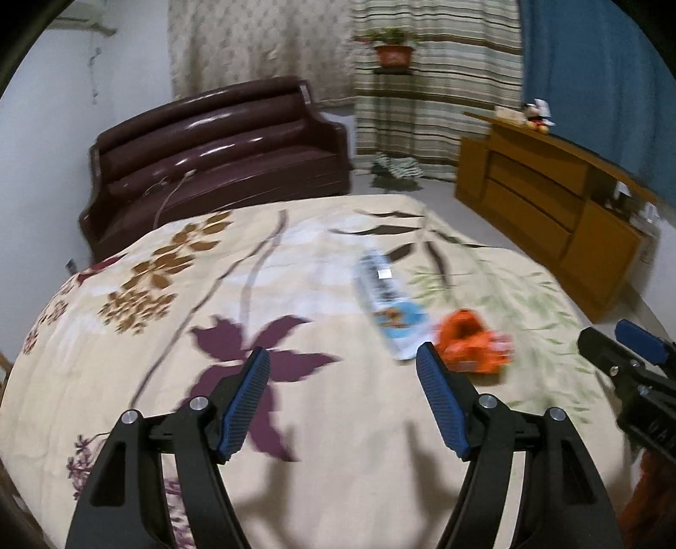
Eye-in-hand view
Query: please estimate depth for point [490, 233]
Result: 1.396 meters
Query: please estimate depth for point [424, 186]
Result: 1.970 meters
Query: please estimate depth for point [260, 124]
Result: 1.771 meters
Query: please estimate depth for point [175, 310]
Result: 0.233 meters
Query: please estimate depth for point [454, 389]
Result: 0.079 meters
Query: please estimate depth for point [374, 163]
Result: 1.889 meters
